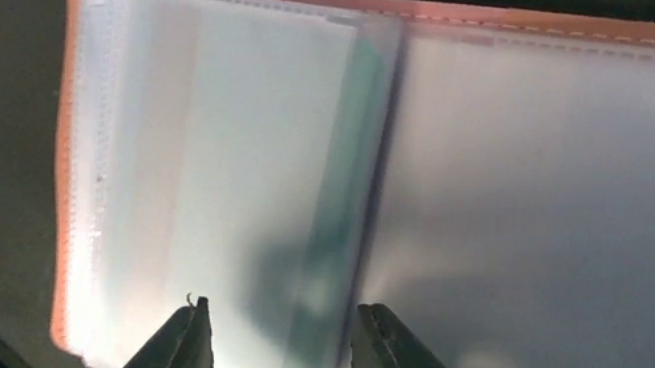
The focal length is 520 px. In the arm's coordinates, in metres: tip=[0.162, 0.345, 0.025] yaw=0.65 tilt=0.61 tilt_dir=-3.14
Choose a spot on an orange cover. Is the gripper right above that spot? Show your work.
Orange cover: at (642, 37)
Going straight down, the gripper lands at: (292, 324)
Gap right in the picture ≈ 0.053 m
Gap up in the picture ≈ 0.051 m
Picture right, in the arm's axes = (cos(yaw), sin(yaw)) = (cos(0.65), sin(0.65)) = (0.796, 0.605)
Picture up, in the arm's axes = (-sin(yaw), cos(yaw)) = (-0.605, 0.796)
Move = gap right × picture right + gap up × picture up = 0.053 × (0.796, 0.605) + 0.051 × (-0.605, 0.796) = (0.011, 0.073) m
New position = tip + move = (0.162, 0.345) + (0.011, 0.073) = (0.173, 0.418) m
Length of the move = √(0.011² + 0.073²) = 0.074 m
Lined up (within 0.02 m)? 0.074 ≥ 0.02, so no
